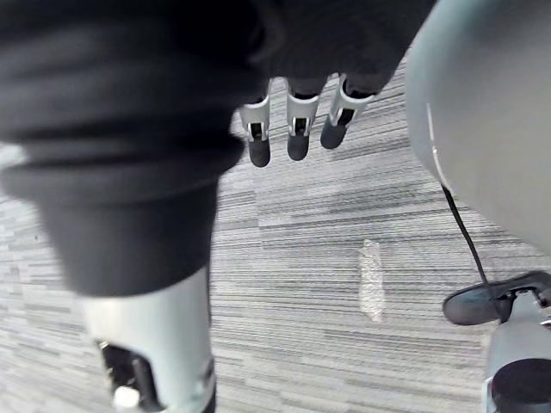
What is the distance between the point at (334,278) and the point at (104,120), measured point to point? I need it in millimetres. Around 600 millimetres.
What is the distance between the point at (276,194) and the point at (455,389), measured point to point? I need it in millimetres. Around 544 millimetres.
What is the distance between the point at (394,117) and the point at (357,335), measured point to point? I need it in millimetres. Around 470 millimetres.
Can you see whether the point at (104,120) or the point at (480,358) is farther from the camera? The point at (480,358) is further.
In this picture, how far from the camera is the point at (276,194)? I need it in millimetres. The point at (276,194) sits about 633 millimetres away.
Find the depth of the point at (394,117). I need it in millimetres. Looks like 502 millimetres.
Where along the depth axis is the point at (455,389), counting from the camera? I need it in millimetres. 509 millimetres, roughly.
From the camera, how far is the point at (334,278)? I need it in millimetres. It's 593 millimetres away.
